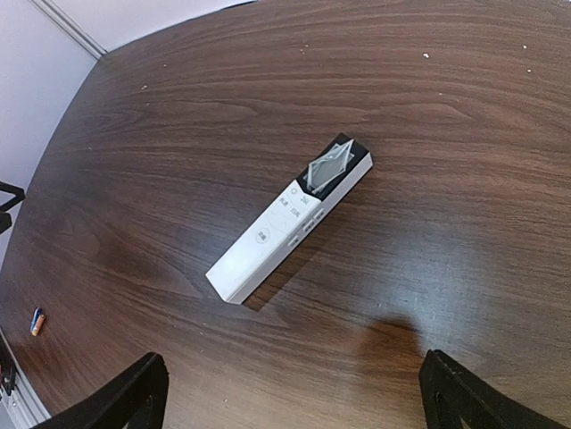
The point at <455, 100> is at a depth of 224 millimetres.
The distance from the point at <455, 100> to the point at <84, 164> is 522 millimetres.
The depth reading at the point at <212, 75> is 359 millimetres.
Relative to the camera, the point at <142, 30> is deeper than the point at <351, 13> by 239 millimetres.
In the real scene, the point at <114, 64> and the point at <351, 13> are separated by 529 millimetres, point to point.
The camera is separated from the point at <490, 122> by 206 millimetres.
